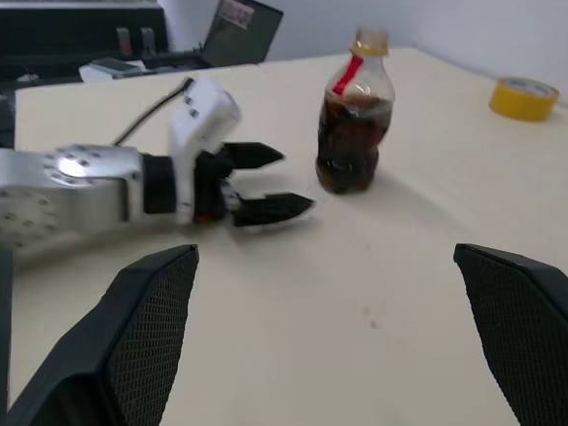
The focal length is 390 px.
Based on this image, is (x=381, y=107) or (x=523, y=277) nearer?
(x=523, y=277)

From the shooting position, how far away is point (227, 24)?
3.117 ft

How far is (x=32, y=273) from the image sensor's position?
11.52 inches

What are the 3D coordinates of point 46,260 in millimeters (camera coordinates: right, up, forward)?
(-189, -38, 304)

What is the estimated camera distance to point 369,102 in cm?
35.1

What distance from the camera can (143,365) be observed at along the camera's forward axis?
0.220ft

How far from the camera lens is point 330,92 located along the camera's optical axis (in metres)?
0.357

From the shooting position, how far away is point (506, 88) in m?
0.603

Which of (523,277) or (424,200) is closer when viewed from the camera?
(523,277)

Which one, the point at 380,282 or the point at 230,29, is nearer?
the point at 380,282

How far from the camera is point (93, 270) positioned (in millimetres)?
298

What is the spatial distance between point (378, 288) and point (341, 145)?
14.4 cm

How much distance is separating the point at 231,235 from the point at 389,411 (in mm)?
187

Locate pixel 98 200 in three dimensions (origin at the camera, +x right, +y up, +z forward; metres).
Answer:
(-0.137, 0.009, 0.284)

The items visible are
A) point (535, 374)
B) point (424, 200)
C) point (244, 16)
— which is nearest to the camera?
point (535, 374)

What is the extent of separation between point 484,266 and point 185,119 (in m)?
0.253

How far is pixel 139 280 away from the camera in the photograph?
0.073 metres

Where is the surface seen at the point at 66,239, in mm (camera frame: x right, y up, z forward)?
(-183, -23, 322)

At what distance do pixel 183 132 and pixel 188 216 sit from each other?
0.237ft

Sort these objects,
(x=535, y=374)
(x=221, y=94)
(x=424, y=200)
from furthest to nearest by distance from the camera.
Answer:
(x=424, y=200), (x=221, y=94), (x=535, y=374)

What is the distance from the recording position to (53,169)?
0.896 feet

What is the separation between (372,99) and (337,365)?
0.232 metres
